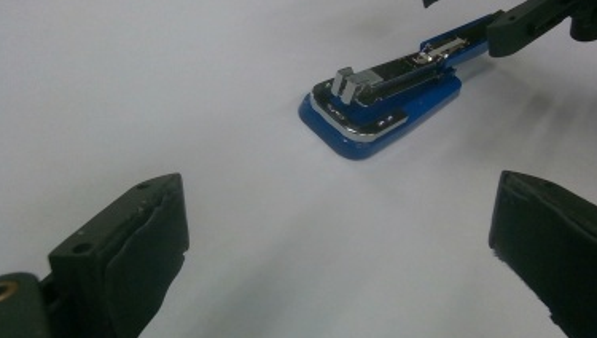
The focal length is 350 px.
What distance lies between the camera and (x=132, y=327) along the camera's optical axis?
0.07 metres

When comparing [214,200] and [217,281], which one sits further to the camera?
[214,200]

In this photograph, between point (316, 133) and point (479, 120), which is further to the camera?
point (479, 120)

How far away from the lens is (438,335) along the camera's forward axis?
0.15 metres

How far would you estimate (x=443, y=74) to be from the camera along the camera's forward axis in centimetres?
25.3

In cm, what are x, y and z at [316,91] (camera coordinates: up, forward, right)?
(4.8, 21.6, 1.1)

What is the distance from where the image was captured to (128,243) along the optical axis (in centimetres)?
7.0

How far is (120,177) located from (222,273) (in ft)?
0.24

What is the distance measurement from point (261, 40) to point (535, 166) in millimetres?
221

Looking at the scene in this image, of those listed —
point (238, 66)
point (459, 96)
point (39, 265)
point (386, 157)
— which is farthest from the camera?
point (459, 96)

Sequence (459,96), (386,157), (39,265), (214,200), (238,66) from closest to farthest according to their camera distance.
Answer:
(39,265), (214,200), (386,157), (238,66), (459,96)

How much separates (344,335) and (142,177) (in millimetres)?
122

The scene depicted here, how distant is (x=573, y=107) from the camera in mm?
294

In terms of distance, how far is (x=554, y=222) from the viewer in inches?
2.59

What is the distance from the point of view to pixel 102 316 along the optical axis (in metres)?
0.07

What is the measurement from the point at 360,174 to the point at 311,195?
1.38 inches

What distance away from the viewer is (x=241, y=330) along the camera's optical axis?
5.43 inches

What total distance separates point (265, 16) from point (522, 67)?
24.8 cm

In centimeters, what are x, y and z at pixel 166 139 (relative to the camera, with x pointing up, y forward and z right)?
(1.7, 19.4, -7.4)

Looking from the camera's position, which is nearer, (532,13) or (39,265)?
(39,265)

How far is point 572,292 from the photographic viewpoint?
0.06 metres

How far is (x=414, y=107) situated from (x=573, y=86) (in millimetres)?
201

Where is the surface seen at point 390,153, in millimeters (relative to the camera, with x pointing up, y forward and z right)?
(10, 217, 58)
